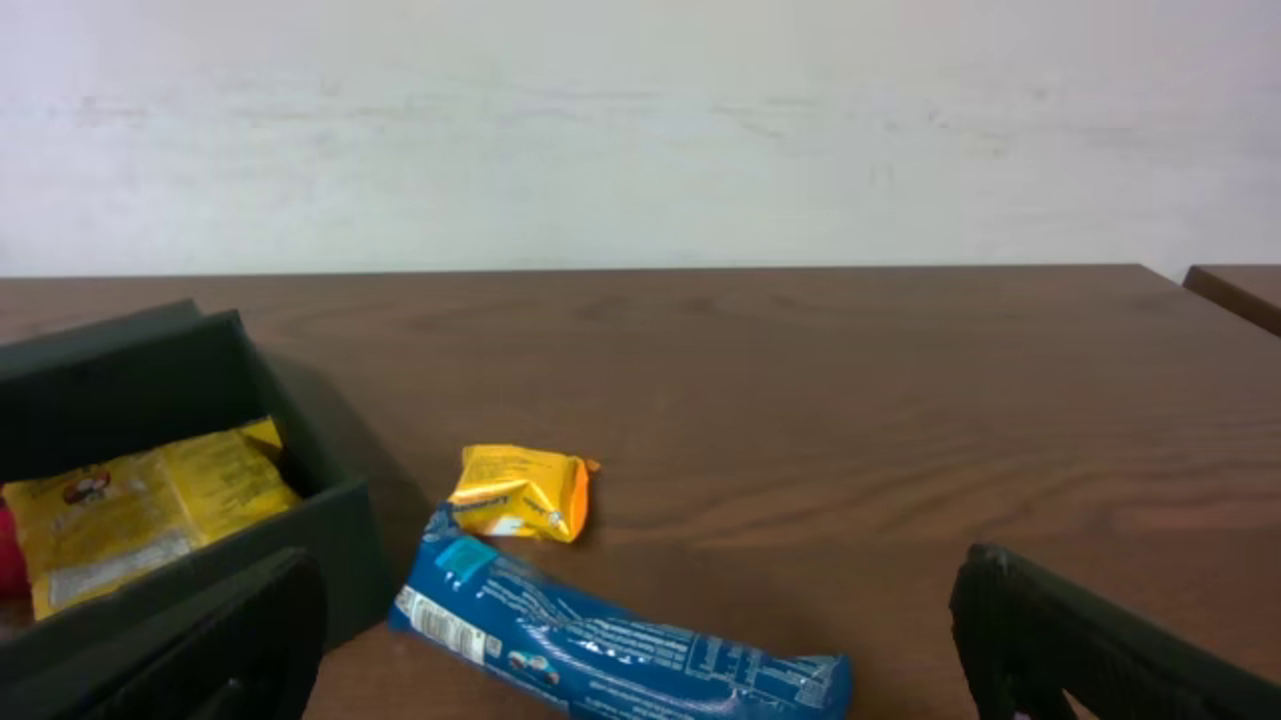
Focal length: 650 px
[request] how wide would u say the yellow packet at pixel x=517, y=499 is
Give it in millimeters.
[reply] 41mm
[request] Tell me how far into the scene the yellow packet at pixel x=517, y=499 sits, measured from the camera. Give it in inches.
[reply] 12.1in
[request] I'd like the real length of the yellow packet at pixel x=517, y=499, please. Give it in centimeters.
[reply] 6.1cm
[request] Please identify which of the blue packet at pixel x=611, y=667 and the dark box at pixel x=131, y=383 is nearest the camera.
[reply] the blue packet
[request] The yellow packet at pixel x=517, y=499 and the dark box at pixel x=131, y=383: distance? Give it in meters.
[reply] 0.214m
